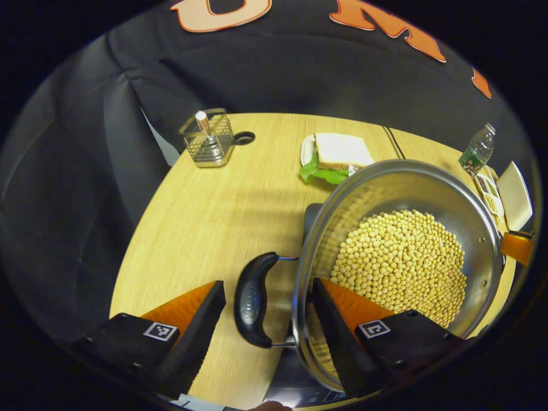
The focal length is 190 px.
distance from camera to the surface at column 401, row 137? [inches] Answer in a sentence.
The camera sees the surface at column 401, row 137 at a depth of 15.3 inches.

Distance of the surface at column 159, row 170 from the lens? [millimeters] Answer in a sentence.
The distance from the camera to the surface at column 159, row 170 is 664 millimeters.

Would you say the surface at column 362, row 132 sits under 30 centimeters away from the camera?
No.

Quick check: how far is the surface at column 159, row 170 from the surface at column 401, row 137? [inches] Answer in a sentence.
Between the surface at column 159, row 170 and the surface at column 401, row 137, the distance is 35.3 inches.

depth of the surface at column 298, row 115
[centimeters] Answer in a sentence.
Looking through the camera, the surface at column 298, row 115 is about 46.5 centimeters away.

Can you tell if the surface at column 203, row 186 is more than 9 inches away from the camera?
Yes.

